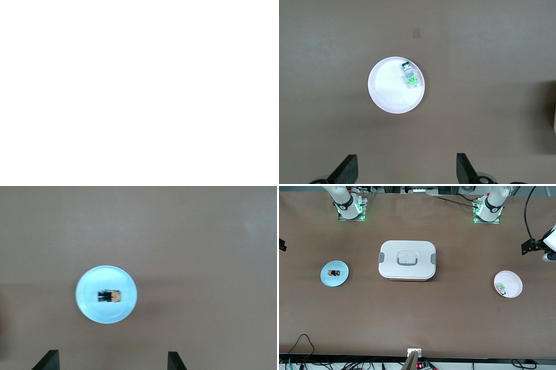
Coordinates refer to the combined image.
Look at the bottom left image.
<question>Along the tool's pointing axis, how far past the tip is the orange switch at column 110, row 296? I need it in millimeters. Just the number.</question>
<answer>404</answer>
<question>left/right distance from the fingertips to the orange switch at column 110, row 296
I need it in millimeters. Just the number. Count right as positive.</question>
<answer>-39</answer>
